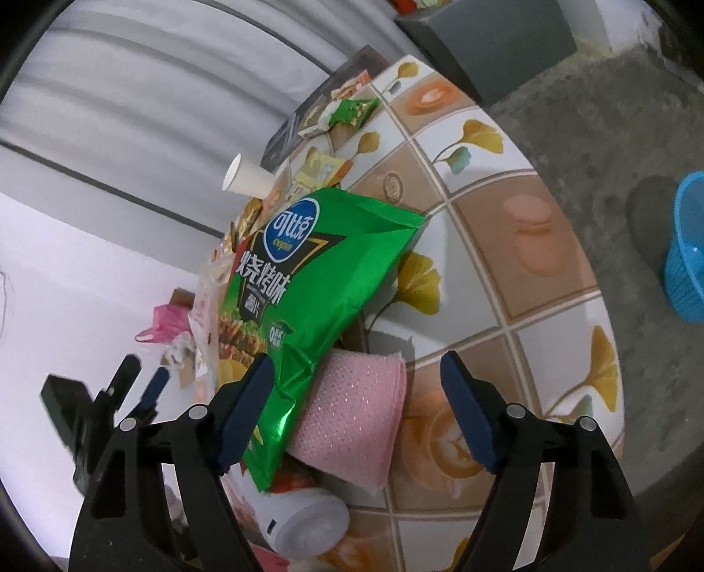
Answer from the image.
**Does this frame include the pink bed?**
No

**the spot at (260, 258) further than 500 millimetres from cam**
No

**Can you see a green chip bag?**
Yes

